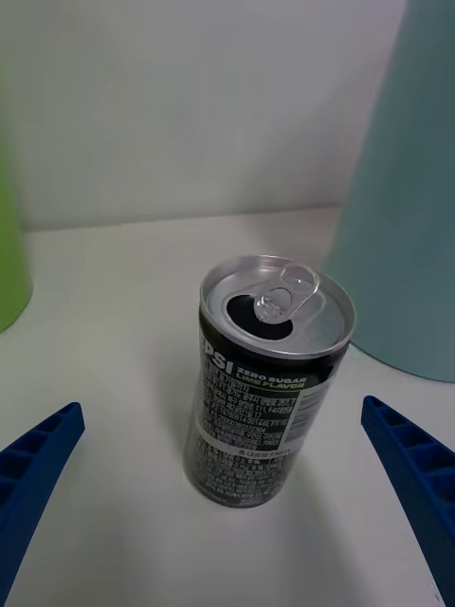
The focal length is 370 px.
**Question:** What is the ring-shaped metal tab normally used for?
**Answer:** opening the can

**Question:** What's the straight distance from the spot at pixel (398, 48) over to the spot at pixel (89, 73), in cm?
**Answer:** 21.7 centimeters.

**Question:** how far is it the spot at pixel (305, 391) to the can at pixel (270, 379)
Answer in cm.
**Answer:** 1.4 centimeters.

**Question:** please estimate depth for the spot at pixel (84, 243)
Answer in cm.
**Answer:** 32.8 centimeters.

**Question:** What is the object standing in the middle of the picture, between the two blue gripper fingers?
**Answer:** an opened soda can

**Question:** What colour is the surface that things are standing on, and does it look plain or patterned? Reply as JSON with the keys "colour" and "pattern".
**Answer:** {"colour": "white", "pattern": "plain"}

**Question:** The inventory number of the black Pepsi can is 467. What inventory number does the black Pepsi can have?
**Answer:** The black Pepsi can has inventory number 467.

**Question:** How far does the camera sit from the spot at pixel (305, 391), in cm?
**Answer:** 11.7 centimeters.

